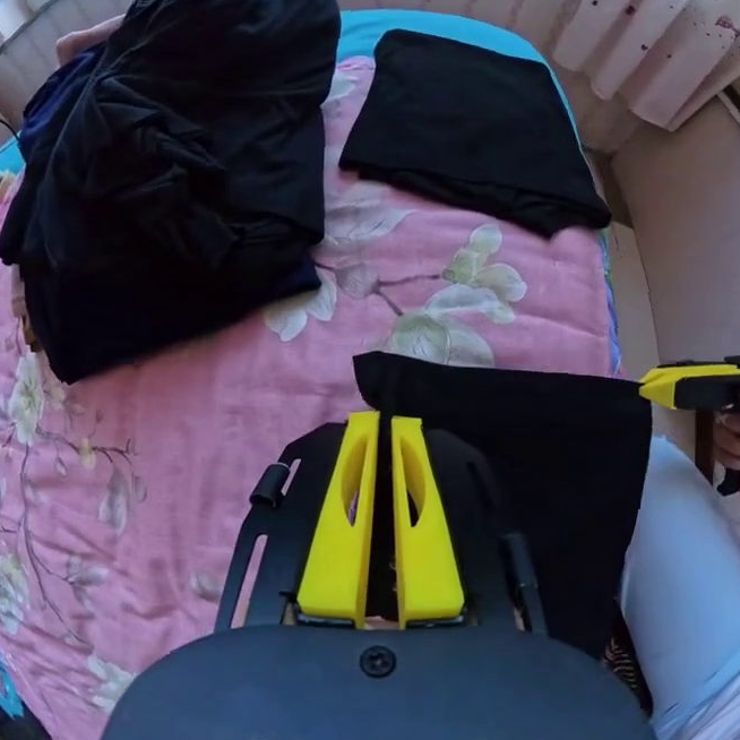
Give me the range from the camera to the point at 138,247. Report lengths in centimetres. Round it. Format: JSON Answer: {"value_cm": 17}
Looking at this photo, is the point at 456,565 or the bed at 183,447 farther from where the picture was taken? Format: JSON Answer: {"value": "bed at 183,447"}
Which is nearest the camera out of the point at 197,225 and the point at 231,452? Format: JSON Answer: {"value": "point at 197,225"}
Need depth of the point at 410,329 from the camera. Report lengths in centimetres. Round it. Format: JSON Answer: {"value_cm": 23}
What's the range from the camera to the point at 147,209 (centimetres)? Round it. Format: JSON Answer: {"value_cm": 16}
